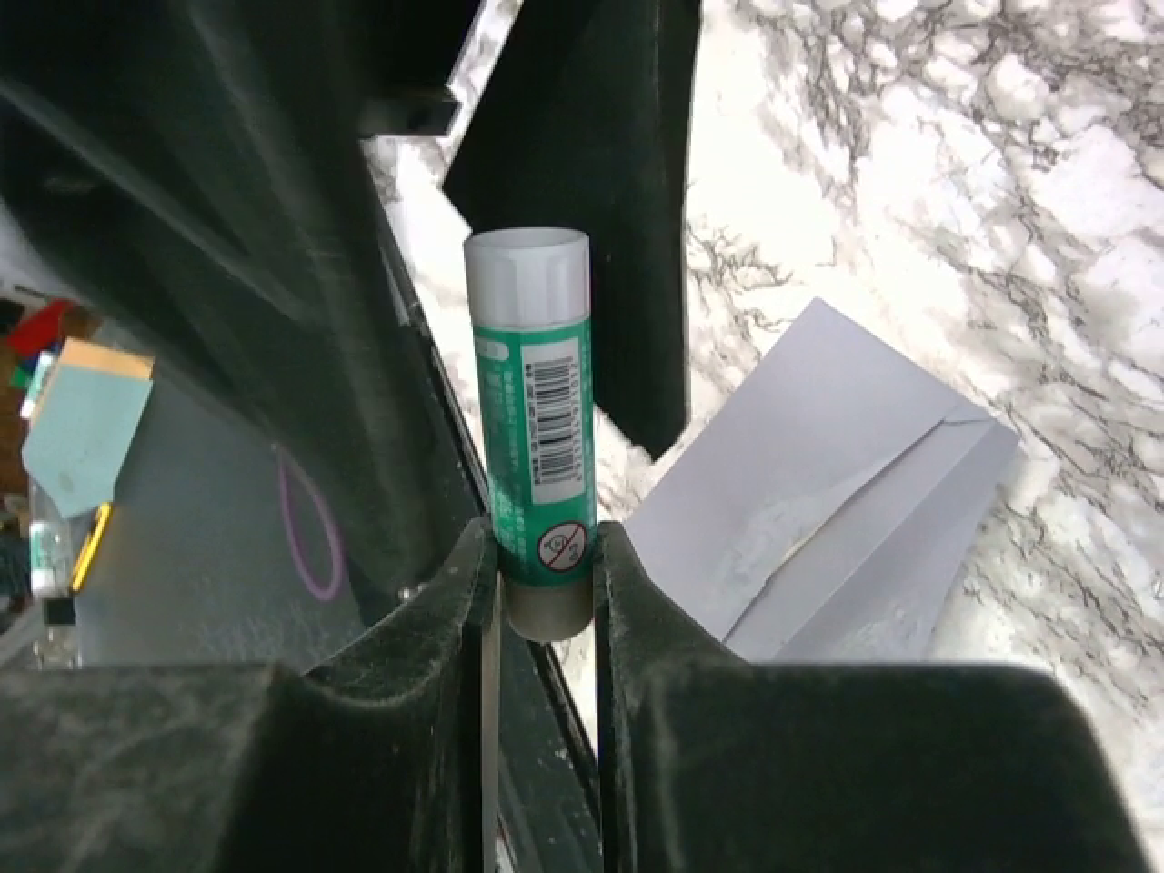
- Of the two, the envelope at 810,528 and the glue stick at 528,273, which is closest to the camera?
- The glue stick, by the look of it.
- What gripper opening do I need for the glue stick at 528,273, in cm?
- Around 1.8 cm across.
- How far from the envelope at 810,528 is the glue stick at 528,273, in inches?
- Roughly 11.4 in.
